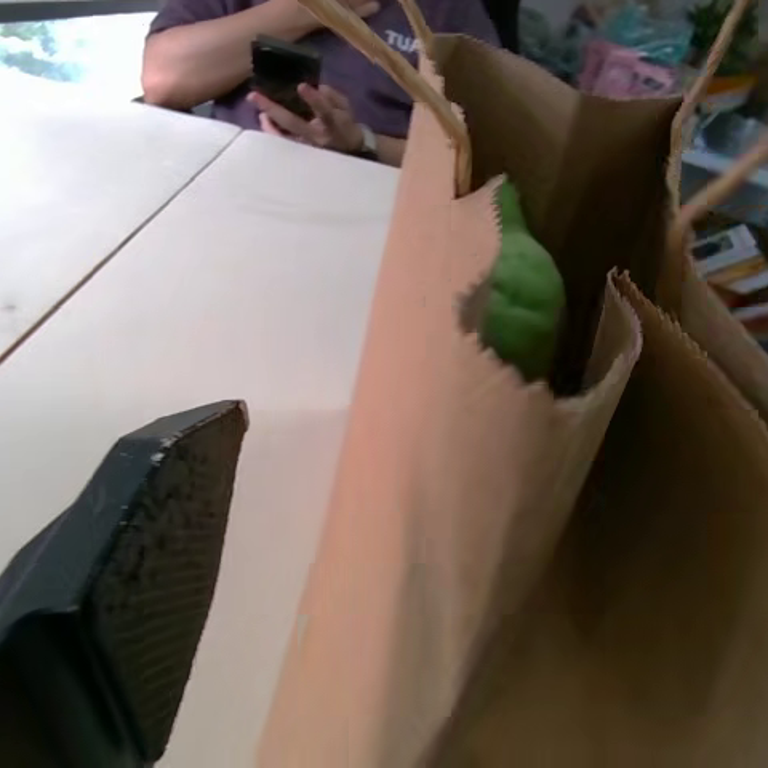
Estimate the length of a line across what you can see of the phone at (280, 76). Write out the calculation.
Physical size ≈ 7.7 cm
Edges: (253, 72), (316, 83)
Size in pixels = √((316 − 253)² + (83 − 72)²) = 64 px
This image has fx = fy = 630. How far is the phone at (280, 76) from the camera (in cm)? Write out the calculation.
Distance = focal length × physical size ÷ size in pixels = 630 × 7.7 ÷ 64 = 75.8 cm
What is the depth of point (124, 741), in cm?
6.4
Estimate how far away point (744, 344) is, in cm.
6.9
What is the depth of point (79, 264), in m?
0.332
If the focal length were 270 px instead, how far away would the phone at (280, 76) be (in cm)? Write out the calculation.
Distance = focal length × physical size ÷ size in pixels = 270 × 7.7 ÷ 64 = 32.5 cm
